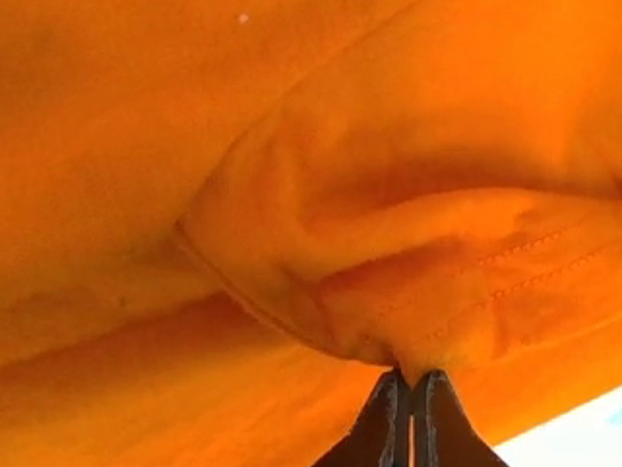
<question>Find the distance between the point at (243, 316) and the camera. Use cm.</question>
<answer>14.2cm</answer>
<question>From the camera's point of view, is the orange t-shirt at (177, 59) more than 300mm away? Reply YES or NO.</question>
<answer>NO</answer>
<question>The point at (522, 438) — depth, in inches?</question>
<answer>8.2in</answer>
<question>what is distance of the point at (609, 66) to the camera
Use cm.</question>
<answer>16.2cm</answer>
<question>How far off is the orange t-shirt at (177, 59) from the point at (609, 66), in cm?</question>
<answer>9.5cm</answer>
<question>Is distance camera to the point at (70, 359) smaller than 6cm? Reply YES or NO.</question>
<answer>NO</answer>
